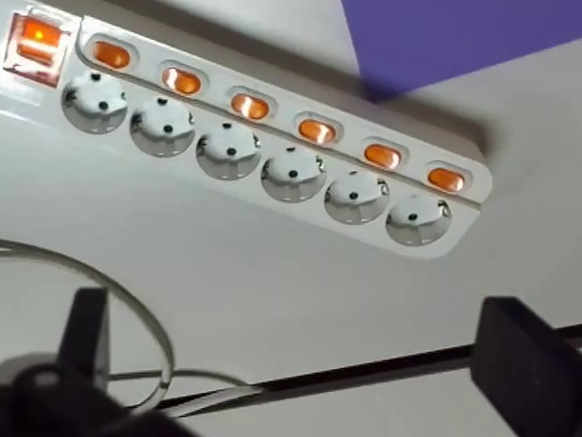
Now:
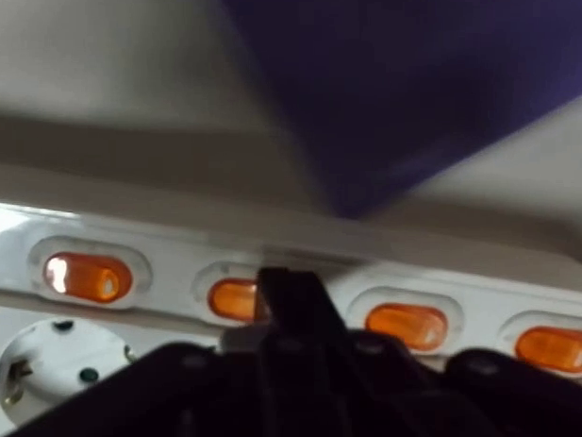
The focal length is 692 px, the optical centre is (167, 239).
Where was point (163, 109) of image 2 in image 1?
[297, 31]
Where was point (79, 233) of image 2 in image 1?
[251, 86]
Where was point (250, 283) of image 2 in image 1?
[320, 123]
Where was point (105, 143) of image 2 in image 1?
[264, 42]
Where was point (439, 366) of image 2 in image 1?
[391, 176]
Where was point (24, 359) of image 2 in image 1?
[204, 137]
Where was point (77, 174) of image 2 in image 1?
[247, 54]
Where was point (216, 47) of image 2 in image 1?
[329, 8]
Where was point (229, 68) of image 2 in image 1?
[333, 19]
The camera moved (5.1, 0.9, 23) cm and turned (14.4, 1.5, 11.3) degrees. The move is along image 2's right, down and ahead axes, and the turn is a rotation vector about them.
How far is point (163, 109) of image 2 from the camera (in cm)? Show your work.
Match in image 1: (297, 31)
Lens distortion: small
Corrected for the turn = (297, 31) rotated by (-14.4, -1.5, -11.3) degrees = (248, 192)
Disparity in x = 248 - 163 = 85 px
Pixels from centre = 248 - 167 = 81 px
Depth = (focal length * move right - pixels from centre * move ahead) / disparity = (692 * 5.1 - 81 * 23) / 85 = (3529.2 - 1863) / 85 = 1666.2 / 85 = 19.6 cm
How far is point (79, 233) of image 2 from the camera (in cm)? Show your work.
Match in image 1: (251, 86)
Lens distortion: small
Corrected for the turn = (251, 86) rotated by (-14.4, -1.5, -11.3) degrees = (217, 250)
Disparity in x = 217 - 79 = 138 px
Pixels from centre = 217 - 167 = 50 px
Depth = (focal length * move right - pixels from centre * move ahead) / disparity = (692 * 5.1 - 50 * 23) / 138 = (3529.2 - 1150) / 138 = 2379.2 / 138 = 17.2 cm
